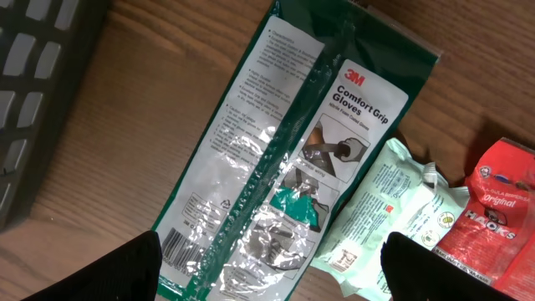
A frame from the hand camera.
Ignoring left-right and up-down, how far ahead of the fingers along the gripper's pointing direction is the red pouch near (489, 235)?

around 86 mm

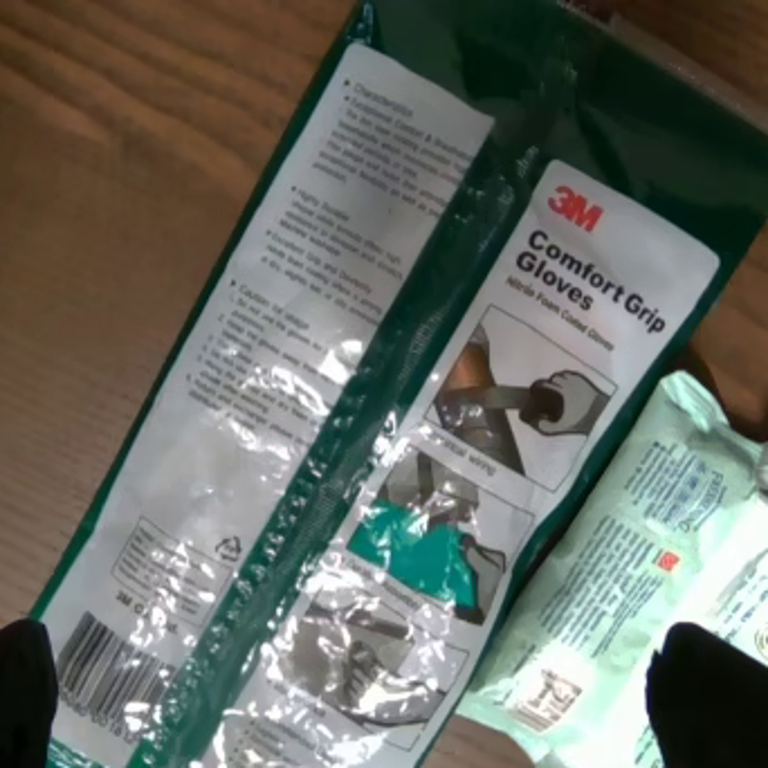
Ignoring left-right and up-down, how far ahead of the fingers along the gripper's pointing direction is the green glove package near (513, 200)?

around 145 mm

